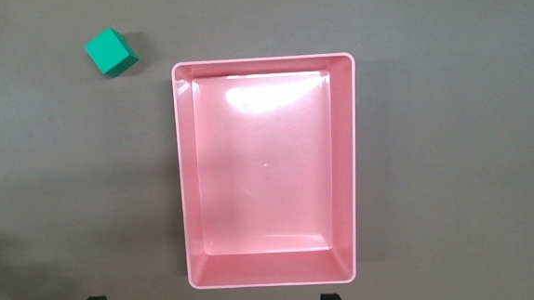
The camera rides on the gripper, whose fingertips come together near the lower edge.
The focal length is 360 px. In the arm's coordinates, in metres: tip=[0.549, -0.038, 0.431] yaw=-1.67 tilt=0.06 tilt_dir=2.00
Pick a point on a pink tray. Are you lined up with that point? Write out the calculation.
Pink tray: at (266, 124)
Where the gripper would land: (244, 165)
Error right in the image ≈ 0.037 m
Error up in the image ≈ 0.066 m
Image right, in the arm's axes = (cos(yaw), sin(yaw)) = (cos(-1.67), sin(-1.67)) = (-0.099, -0.995)
Image up, in the arm's axes = (-sin(yaw), cos(yaw)) = (0.995, -0.099)
Move = error right * image right + error up * image up = 0.037 * (-0.099, -0.995) + 0.066 * (0.995, -0.099) = (0.062, -0.043) m
Target = tip + move = (0.549, -0.038) + (0.062, -0.043) = (0.611, -0.081) m
Distance to move = sqrt(0.062^2 + (-0.043)^2) = 0.075 m
Lined up (within 0.02 m)? 0.075 >= 0.02, so no
